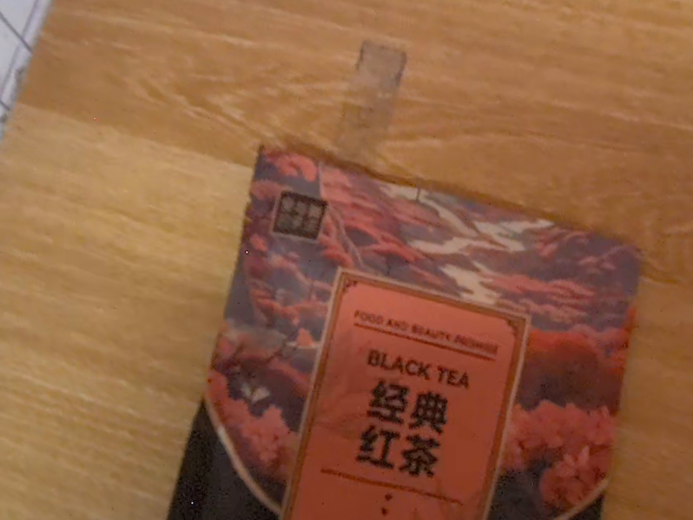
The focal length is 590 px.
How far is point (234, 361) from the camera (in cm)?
10.7
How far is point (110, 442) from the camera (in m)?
0.110
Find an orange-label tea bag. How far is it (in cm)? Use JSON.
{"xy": [421, 358], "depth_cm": 11.1}
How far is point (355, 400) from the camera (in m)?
0.109
